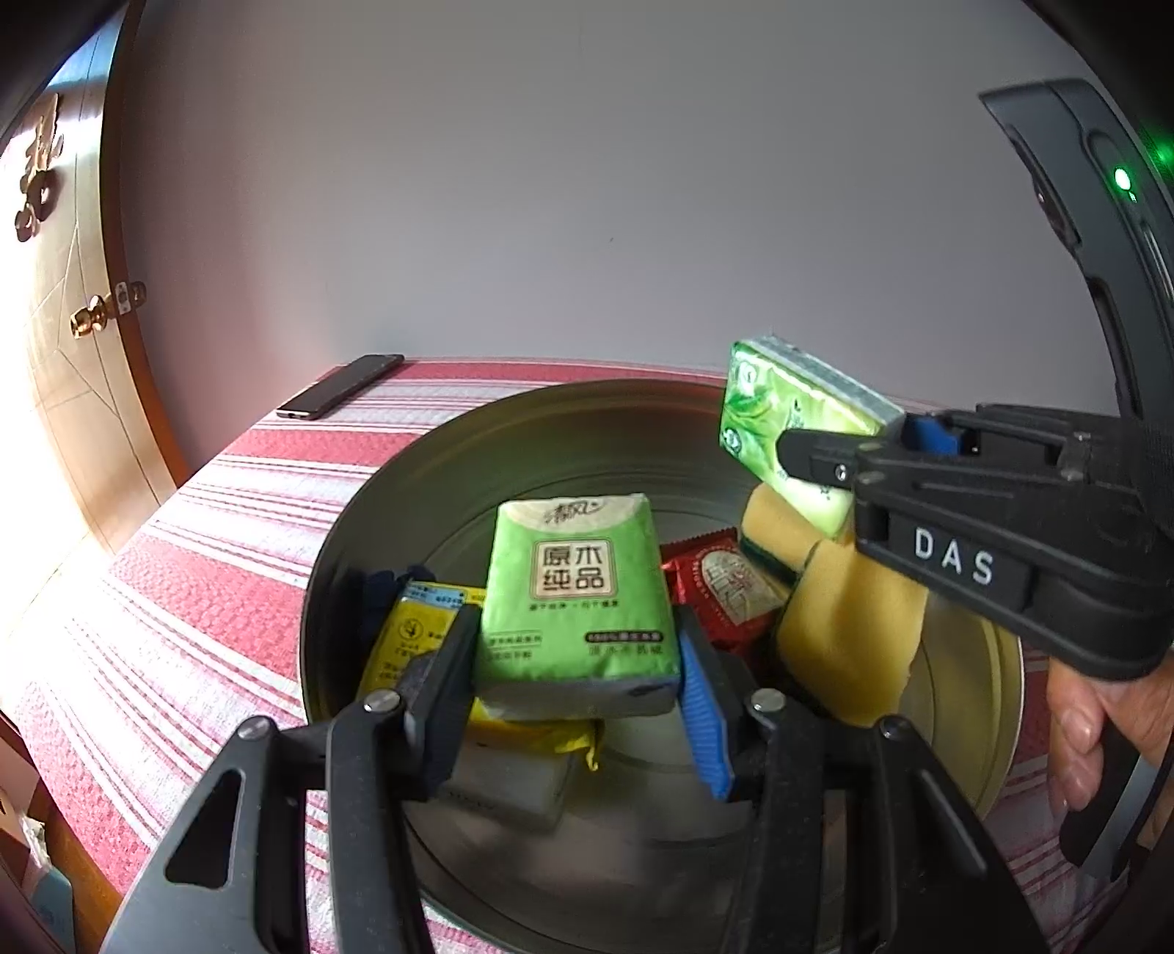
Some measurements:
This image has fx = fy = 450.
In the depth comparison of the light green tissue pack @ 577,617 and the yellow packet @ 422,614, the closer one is the light green tissue pack.
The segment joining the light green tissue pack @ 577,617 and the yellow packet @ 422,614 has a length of 51 mm.
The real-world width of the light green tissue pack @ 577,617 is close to 45 mm.
